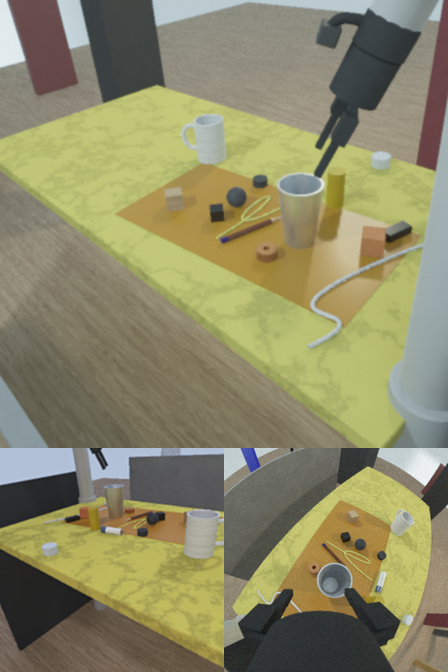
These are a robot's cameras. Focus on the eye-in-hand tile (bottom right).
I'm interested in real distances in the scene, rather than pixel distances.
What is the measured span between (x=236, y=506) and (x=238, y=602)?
1.311 ft

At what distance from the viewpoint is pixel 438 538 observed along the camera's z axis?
1512 millimetres

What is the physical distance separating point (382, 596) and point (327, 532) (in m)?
0.296

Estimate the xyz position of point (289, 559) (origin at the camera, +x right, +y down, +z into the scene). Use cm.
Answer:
(-15.2, -0.1, 33.7)

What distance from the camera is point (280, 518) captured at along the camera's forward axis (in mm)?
620

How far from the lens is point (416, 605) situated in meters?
0.344

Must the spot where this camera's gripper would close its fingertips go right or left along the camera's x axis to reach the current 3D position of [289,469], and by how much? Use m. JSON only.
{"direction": "left", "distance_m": 0.206}

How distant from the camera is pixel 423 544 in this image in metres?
0.449

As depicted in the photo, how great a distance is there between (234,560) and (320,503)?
0.560 m

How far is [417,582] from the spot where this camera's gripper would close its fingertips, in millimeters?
439

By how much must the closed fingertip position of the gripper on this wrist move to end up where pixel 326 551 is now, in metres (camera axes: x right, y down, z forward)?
(-0.007, -0.075, 0.206)

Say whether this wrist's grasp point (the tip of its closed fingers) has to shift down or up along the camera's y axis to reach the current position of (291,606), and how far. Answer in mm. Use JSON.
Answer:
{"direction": "down", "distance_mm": 95}

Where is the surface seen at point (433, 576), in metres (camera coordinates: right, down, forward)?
(1.505, 0.245, 1.212)

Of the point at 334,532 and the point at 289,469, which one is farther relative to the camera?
the point at 289,469

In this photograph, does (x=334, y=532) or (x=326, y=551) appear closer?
(x=326, y=551)

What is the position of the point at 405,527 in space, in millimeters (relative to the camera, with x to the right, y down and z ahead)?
(279, -128, 366)

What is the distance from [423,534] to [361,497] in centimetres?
40.5

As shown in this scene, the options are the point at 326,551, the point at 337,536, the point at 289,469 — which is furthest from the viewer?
the point at 289,469

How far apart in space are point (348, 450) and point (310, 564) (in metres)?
1.574

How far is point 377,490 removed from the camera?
526 millimetres

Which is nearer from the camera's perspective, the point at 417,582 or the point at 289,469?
the point at 417,582

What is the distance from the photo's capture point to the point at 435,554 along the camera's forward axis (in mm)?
1353

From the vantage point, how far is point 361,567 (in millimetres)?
360

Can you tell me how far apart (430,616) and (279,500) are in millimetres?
1961

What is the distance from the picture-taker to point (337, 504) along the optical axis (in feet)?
1.436

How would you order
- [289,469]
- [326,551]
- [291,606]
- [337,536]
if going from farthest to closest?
[289,469] > [337,536] > [326,551] > [291,606]

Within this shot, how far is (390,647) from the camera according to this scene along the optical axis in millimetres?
282
